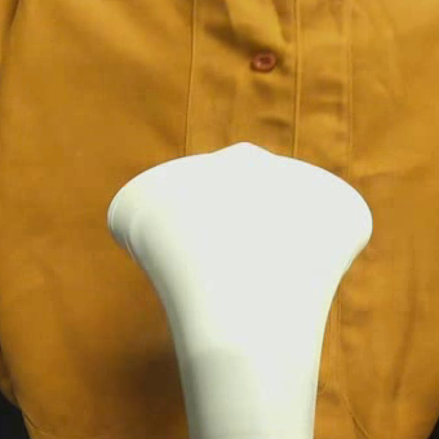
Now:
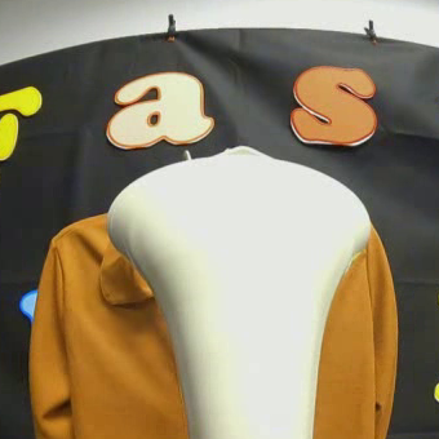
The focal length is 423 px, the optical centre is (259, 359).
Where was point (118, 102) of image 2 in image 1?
out of view
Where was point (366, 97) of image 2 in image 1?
out of view
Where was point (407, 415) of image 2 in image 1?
out of view
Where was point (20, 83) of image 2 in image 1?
out of view
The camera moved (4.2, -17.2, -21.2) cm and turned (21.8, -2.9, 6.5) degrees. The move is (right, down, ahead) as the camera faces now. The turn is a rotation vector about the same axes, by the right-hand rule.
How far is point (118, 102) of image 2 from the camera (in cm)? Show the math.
Match in image 1: out of view, so can't triangulate
Depth ≈ 72.8 cm
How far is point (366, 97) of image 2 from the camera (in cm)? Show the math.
Match in image 1: out of view, so can't triangulate
Depth ≈ 77.1 cm
